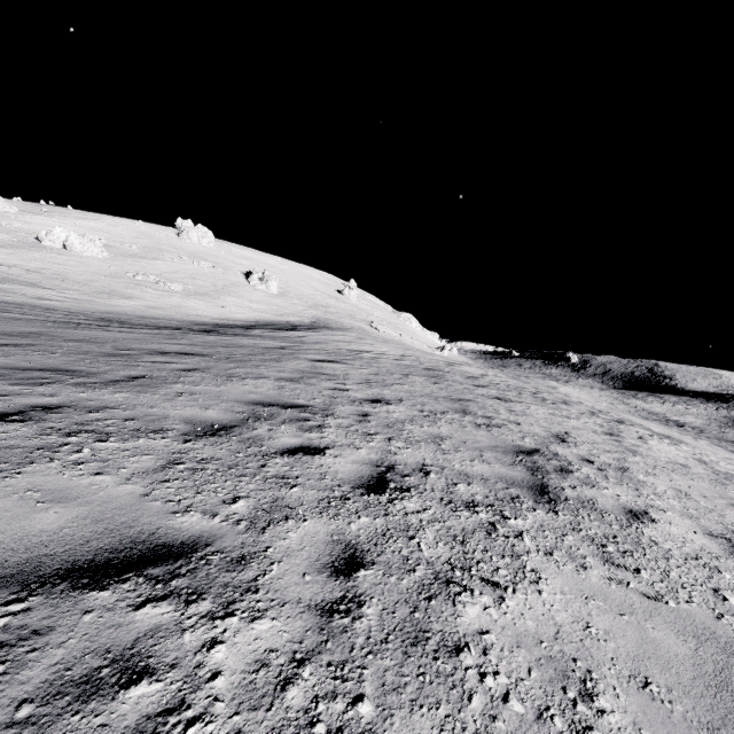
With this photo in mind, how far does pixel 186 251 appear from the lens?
64.2 m

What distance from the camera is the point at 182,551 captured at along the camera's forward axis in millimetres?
2350

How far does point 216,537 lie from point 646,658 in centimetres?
281

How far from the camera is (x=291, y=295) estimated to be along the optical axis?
6525cm

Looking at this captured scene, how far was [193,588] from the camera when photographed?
2068mm

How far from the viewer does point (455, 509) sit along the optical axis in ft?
12.0

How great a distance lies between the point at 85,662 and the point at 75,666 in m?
0.04

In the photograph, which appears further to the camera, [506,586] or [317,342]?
[317,342]

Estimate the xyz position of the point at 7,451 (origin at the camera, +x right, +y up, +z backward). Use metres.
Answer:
(-3.12, -0.73, -3.18)

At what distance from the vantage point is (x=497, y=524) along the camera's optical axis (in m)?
3.50

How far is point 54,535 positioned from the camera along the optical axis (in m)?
2.28

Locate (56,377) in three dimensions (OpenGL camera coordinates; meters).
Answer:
(-4.94, -0.17, -5.84)

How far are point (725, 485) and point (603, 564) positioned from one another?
6836 millimetres

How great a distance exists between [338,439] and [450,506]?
6.14ft

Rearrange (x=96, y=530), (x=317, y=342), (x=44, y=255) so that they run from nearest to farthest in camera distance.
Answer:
(x=96, y=530) → (x=317, y=342) → (x=44, y=255)

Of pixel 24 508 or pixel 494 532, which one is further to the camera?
pixel 494 532

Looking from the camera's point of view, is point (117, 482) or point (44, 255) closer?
point (117, 482)

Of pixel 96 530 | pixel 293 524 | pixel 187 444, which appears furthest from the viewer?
pixel 187 444

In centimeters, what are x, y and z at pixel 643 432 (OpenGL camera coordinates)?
(1026, -244, -1360)

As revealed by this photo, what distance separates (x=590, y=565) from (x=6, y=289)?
3742 centimetres

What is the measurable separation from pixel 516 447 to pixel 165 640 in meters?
5.87

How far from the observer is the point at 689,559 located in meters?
3.59

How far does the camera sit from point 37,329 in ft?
37.1
